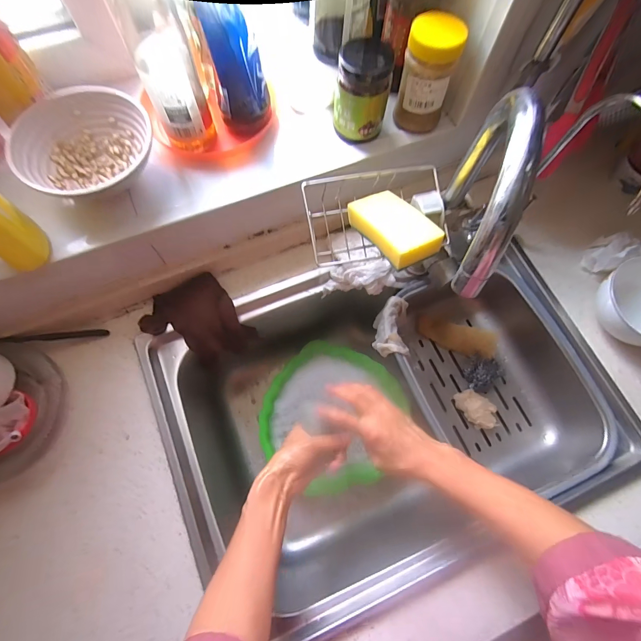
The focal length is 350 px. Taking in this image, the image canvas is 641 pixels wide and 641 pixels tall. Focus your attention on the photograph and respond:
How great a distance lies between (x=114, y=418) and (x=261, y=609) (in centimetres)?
30.1

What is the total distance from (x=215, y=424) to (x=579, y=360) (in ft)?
1.89

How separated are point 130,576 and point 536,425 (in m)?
0.63

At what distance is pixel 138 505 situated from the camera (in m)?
0.44

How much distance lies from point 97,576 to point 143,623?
0.261 ft

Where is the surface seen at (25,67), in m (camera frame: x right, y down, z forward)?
(-0.343, -0.293, 0.416)

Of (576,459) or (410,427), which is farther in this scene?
(576,459)

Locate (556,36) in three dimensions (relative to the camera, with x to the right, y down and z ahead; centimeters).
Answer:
(25.7, -30.9, 39.4)

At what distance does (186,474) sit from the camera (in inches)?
17.62

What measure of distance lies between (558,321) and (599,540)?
0.32 m

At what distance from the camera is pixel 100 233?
45.2 cm

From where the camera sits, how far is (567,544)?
0.32 meters

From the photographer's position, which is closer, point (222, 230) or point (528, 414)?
point (222, 230)

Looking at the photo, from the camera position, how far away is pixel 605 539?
32.0 cm

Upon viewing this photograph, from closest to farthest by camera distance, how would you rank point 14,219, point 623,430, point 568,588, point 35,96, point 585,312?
1. point 568,588
2. point 14,219
3. point 35,96
4. point 623,430
5. point 585,312

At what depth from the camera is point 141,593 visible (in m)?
0.41

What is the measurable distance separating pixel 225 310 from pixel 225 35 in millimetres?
324

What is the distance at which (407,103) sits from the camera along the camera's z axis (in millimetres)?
474

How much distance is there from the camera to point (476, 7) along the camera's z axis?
411 millimetres

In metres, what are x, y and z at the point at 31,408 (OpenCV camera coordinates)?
(-0.369, 0.113, 0.439)

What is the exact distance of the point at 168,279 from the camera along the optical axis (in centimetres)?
52.7

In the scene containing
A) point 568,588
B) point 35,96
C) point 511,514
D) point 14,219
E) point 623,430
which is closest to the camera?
point 568,588

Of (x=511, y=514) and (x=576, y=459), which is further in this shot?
(x=576, y=459)
